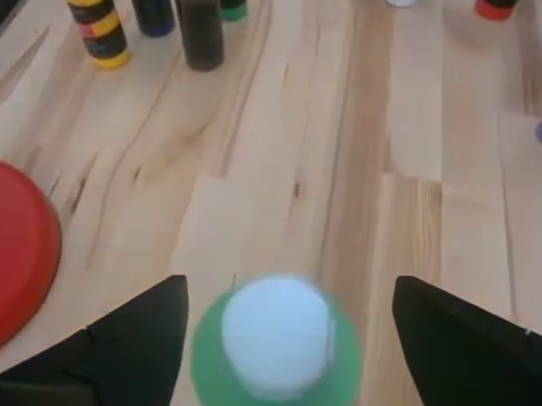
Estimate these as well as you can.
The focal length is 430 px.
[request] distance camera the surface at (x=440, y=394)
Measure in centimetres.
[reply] It's roughly 8.4 cm from the lens.
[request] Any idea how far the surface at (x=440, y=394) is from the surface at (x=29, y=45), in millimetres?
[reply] My estimate is 430 mm.
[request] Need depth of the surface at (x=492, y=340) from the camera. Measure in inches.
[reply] Maybe 2.8 in.
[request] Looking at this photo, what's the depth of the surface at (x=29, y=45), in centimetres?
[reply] The camera is 38.4 cm from the surface at (x=29, y=45).
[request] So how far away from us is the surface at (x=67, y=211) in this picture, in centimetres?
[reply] It's roughly 29.9 cm from the lens.
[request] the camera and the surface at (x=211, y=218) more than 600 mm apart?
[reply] nope
